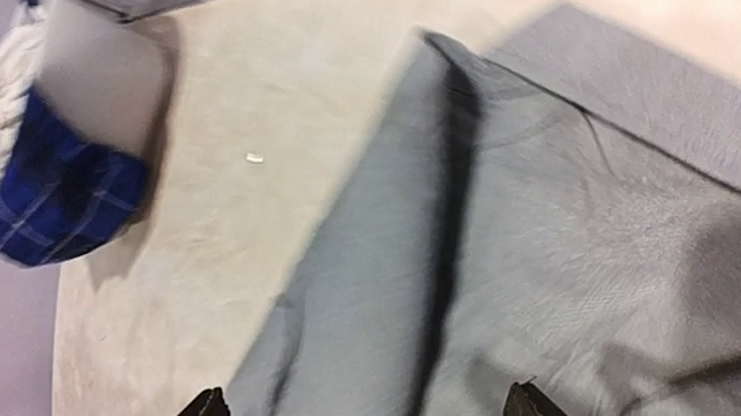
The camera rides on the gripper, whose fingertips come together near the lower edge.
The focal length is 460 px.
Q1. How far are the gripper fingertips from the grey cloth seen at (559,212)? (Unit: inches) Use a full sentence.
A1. The grey cloth seen at (559,212) lies roughly 5.3 in from the fingertips.

